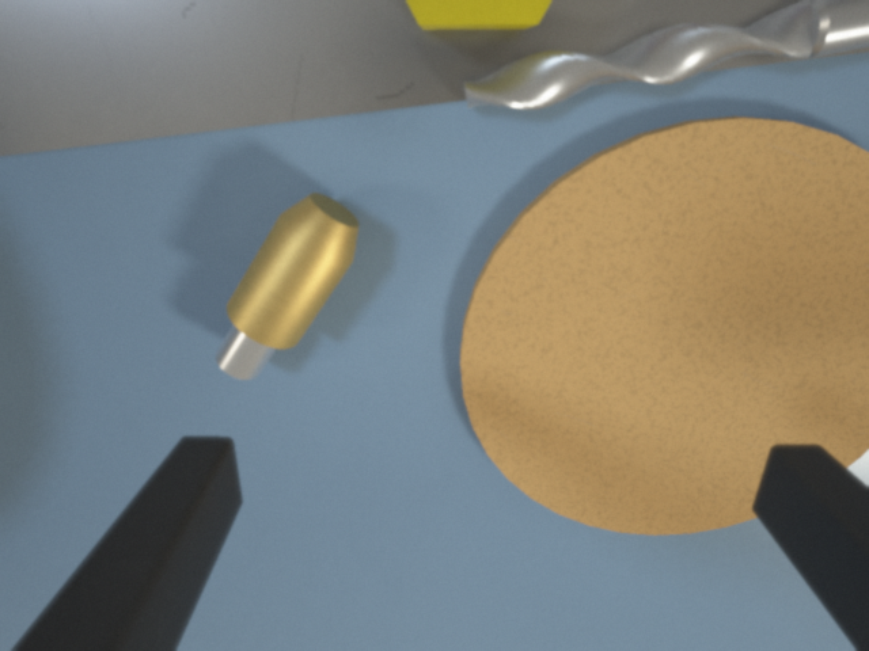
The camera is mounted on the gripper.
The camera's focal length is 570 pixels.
The distance separating the drill bit near (x=676, y=53) from the fingertips is 7.8 cm.
The planar move that aligns the end effector with the plug near (x=287, y=284) is 3.7 cm to the left and 1.3 cm up.
With respect to the fingers, the coaster near (x=676, y=324) is located on the right.
Seen from the wrist camera, the point at (x=114, y=124) is offset from the fingertips by 7.2 cm to the left.
Centering the tool tip on the point at (x=395, y=345) calls for a sideways translation of 1.8 cm to the left.
